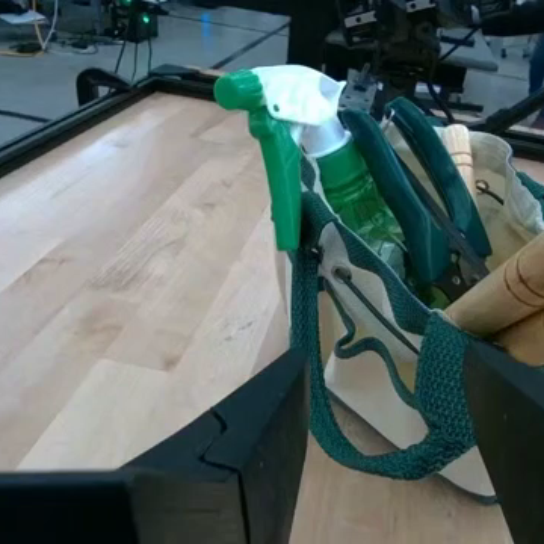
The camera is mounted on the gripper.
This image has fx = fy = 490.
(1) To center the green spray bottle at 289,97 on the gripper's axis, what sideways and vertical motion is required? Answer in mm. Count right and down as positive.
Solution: (-31, -56)
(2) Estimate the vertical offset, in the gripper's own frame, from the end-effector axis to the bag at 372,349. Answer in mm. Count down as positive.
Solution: 45
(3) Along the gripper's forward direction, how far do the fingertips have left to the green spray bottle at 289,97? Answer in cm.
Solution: 12.6
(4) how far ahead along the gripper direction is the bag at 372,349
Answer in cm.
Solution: 9.0
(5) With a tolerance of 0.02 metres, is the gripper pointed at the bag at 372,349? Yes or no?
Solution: No
